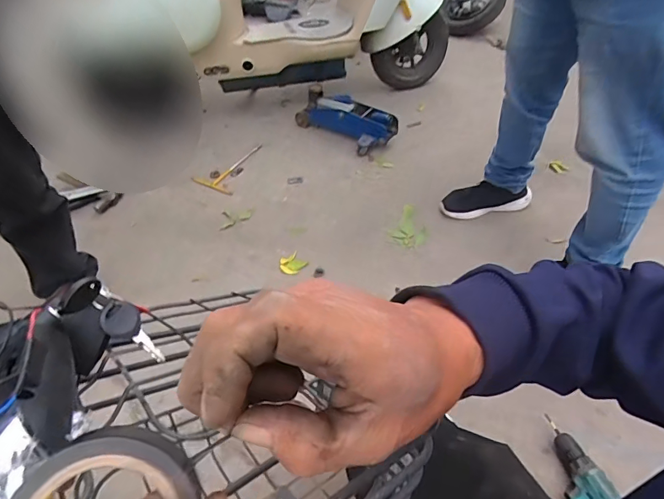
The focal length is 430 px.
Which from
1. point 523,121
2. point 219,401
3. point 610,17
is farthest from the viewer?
point 523,121

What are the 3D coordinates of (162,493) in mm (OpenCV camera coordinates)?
(-60, 86, 151)

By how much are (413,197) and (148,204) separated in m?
0.868

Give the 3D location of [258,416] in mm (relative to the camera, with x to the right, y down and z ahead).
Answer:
(-28, 63, 161)

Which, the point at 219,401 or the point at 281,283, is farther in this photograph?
the point at 281,283

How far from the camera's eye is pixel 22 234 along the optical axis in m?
0.891

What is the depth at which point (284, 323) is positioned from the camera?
13.7 centimetres

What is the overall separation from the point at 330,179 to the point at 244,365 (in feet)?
4.421

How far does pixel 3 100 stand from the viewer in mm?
1383

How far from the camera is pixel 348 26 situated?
147.8cm

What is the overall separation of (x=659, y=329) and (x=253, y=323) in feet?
0.898

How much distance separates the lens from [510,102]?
1.064 m

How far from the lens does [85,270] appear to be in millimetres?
1014

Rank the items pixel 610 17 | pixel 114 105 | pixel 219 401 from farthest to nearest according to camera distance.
pixel 114 105, pixel 610 17, pixel 219 401

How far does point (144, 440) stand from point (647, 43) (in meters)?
0.877

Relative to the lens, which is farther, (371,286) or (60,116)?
(60,116)

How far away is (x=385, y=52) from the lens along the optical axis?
1.684 meters

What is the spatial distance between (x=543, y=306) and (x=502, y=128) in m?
0.990

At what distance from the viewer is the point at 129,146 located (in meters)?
1.517

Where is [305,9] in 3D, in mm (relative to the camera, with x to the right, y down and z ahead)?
(-138, -1268, 2259)

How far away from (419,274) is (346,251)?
217 mm

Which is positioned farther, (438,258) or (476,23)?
(476,23)

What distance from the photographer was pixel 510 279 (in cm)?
26.7
